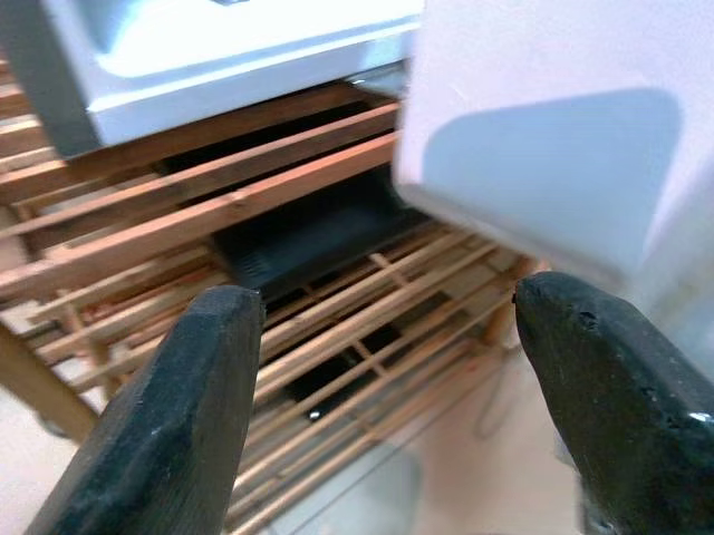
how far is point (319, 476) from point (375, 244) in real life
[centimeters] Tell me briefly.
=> The distance of point (375, 244) from point (319, 476) is about 49.4 cm.
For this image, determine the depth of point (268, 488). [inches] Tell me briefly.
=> Point (268, 488) has a depth from the camera of 27.5 in.
